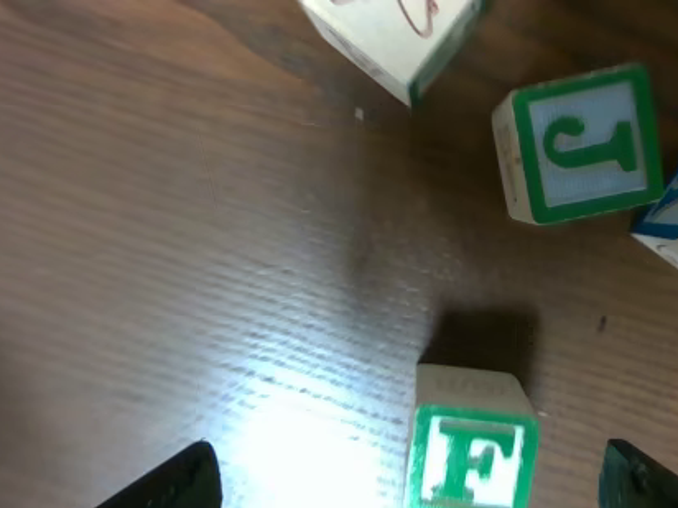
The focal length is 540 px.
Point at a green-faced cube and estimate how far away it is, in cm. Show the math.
Location: (576, 137)
Opposite edges: (565, 79), (592, 214)
Span in the image = √((592 − 565)² + (214 − 79)²) = 138 px
Physical span ≈ 3.0 cm
Depth = focal length × physical span ÷ span in the image = 540 × 3.0 ÷ 138 = 11.7 cm
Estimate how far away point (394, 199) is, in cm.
15.0
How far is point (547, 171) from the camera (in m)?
0.12
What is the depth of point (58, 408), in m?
0.16
